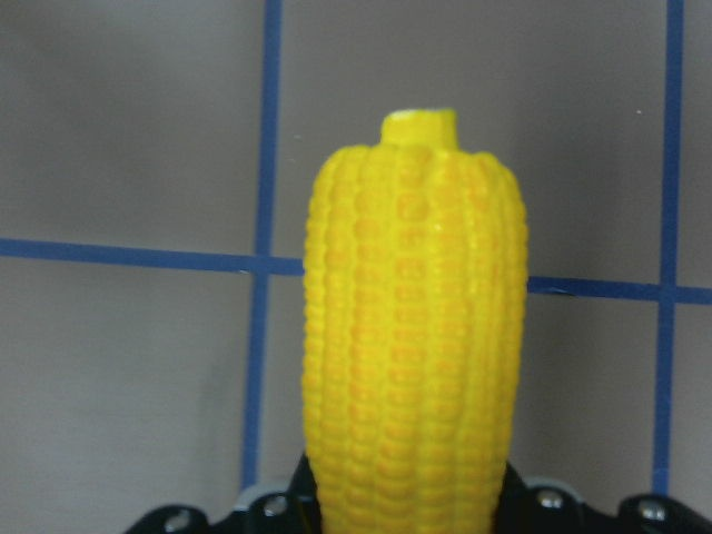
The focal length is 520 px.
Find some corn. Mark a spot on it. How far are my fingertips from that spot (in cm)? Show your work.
Where the fingertips would meet: pixel (396, 454), depth ≈ 16.0 cm
Corn: pixel (416, 247), depth ≈ 10.0 cm
Ahead = object depth - fingertip depth = 10.0 - 16.0 = -6.0 cm
Right of the fingertips ≈ -0.1 cm
Down from the fingertips ≈ -6.2 cm
Straight-line distance = √(ahead² + right² + down²) = √((-6.0)² + (-0.1)² + (-6.2)²) = 8.6 cm
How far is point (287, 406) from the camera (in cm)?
28.6
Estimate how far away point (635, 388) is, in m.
0.288
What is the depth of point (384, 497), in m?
0.104
